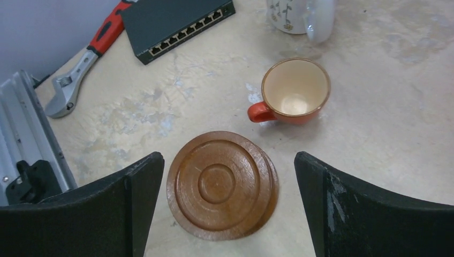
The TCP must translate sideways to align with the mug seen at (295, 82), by 64 mm right.
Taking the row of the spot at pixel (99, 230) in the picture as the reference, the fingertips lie above it.
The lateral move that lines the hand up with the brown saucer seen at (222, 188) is 8 mm left.
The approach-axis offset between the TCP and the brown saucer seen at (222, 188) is 31 mm.
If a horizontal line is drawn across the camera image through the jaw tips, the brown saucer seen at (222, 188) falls below it.
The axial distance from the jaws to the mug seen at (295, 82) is 97 mm.
